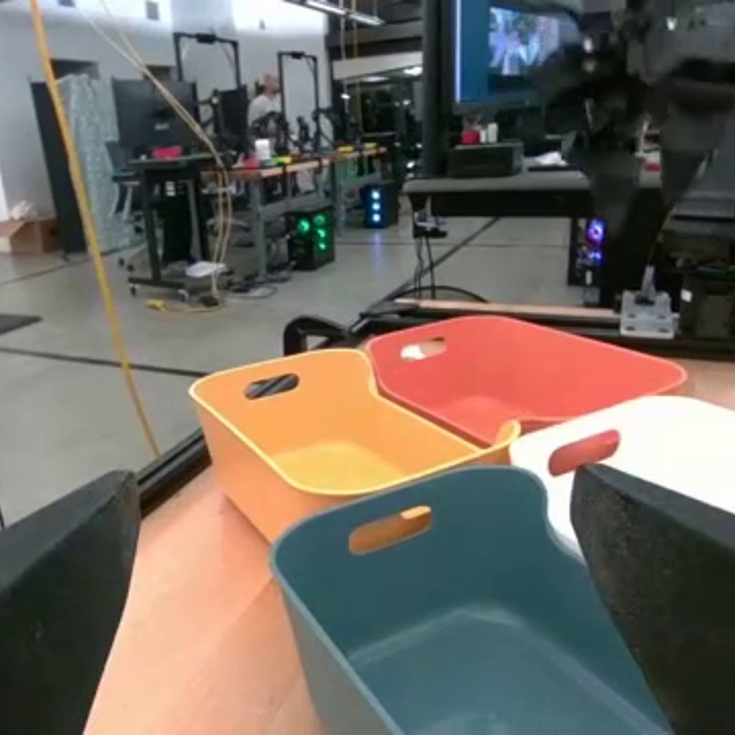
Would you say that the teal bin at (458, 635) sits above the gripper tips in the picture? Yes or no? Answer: no
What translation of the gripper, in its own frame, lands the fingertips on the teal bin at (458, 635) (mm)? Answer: 75 millimeters right, 185 millimeters down, 174 millimeters forward
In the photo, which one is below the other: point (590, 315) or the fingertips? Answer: the fingertips
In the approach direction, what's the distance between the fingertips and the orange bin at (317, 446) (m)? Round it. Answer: 0.39 meters
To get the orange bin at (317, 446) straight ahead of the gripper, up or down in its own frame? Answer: down
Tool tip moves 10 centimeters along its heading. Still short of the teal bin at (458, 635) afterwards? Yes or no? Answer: yes
